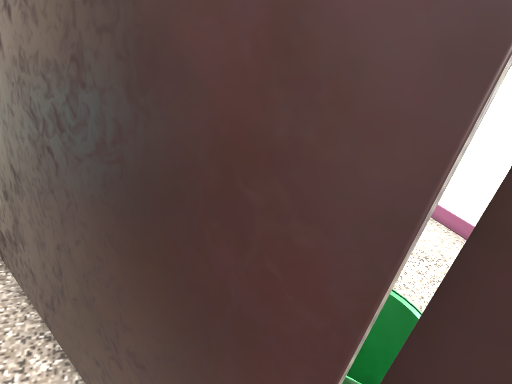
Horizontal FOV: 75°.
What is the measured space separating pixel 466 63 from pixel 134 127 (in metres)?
0.291

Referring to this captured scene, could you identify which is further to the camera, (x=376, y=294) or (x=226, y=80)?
(x=226, y=80)

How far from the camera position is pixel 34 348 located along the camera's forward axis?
65.5 centimetres

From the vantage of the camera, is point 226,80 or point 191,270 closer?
point 226,80

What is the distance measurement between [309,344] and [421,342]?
0.263 feet

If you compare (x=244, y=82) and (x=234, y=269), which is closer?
(x=244, y=82)

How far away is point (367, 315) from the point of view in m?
0.216

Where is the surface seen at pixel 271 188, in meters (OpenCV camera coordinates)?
(0.011, -0.003, 0.245)

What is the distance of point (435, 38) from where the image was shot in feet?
0.535

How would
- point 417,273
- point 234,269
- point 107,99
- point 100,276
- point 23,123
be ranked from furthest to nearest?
1. point 417,273
2. point 23,123
3. point 100,276
4. point 107,99
5. point 234,269

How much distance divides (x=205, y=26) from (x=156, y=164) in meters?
0.139

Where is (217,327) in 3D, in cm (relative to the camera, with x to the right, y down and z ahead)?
(-3.7, 13.1, 31.9)

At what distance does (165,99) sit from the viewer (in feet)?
0.990

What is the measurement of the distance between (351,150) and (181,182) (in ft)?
0.555

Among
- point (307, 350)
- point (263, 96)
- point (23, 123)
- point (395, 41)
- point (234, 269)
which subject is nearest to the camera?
point (395, 41)

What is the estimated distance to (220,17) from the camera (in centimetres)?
24.4

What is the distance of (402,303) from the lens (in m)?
0.664

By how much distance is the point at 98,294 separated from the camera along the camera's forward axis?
18.99 inches

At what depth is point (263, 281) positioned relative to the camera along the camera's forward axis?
0.269m

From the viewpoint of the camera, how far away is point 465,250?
18.3cm

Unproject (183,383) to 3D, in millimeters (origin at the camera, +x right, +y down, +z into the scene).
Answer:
(-83, 220, 380)
